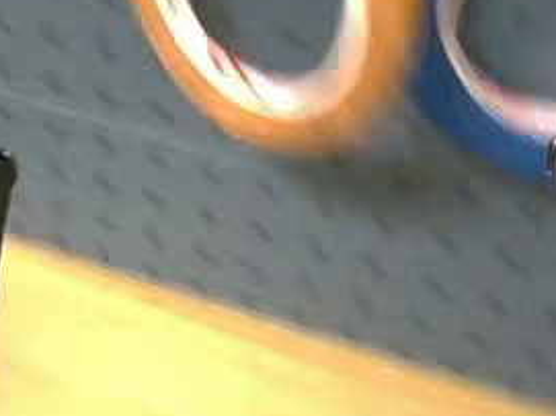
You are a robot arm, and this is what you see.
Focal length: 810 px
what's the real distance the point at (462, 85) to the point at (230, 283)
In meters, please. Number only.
0.158
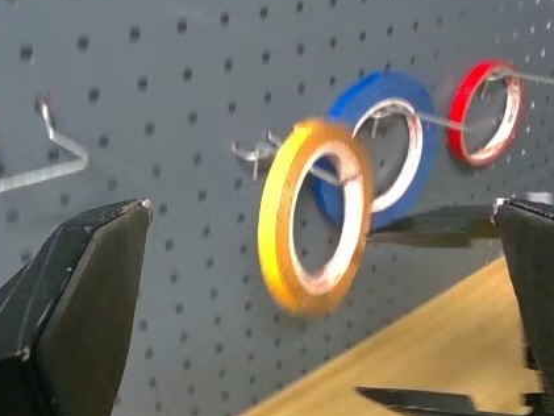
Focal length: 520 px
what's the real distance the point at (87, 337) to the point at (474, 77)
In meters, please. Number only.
0.376
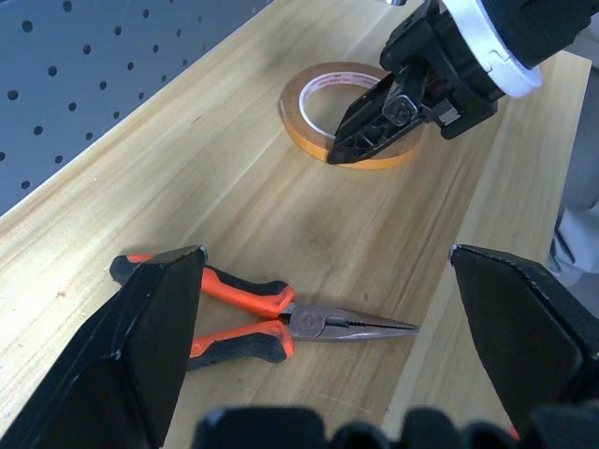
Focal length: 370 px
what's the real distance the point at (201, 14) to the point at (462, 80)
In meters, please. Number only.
0.214
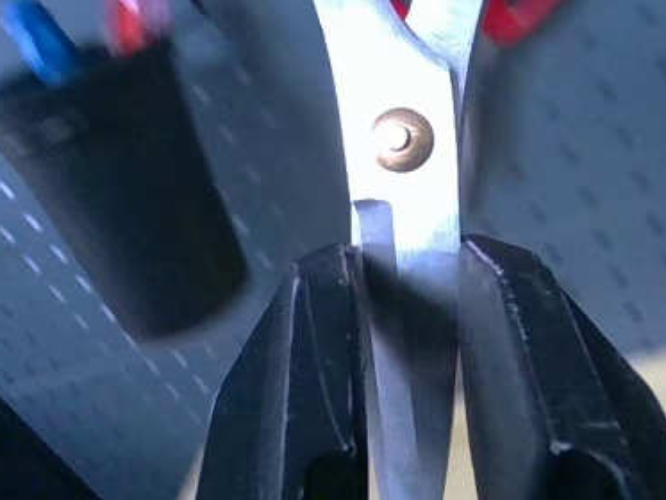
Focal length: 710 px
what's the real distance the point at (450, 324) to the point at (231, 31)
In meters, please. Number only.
0.246
